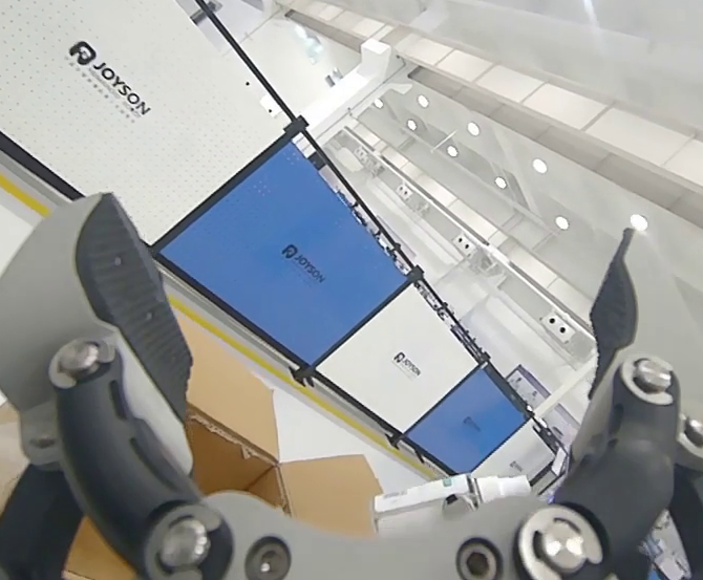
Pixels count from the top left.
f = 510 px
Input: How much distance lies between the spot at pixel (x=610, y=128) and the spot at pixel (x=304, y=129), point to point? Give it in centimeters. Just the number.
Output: 904
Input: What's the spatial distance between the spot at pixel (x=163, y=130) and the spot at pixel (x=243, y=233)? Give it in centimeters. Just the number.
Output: 75
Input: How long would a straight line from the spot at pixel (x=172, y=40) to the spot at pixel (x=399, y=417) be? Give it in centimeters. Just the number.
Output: 349
